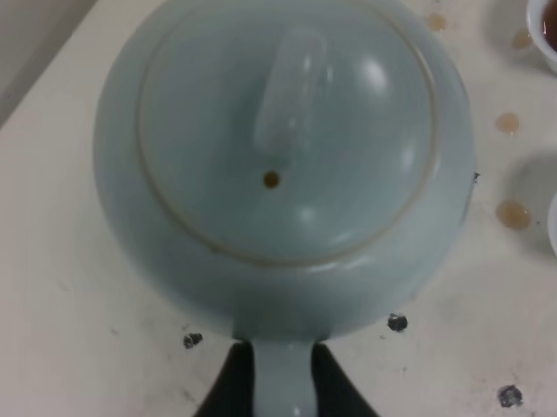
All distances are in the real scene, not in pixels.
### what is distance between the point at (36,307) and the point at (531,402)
Approximately 27.9 centimetres.

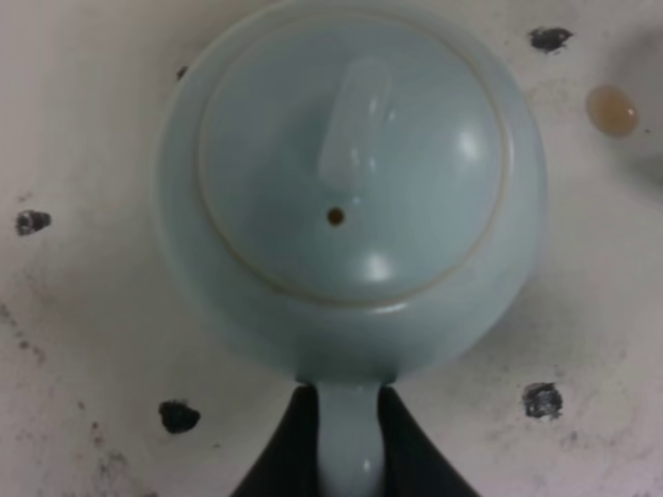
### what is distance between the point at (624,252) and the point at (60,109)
Approximately 18.0 centimetres.

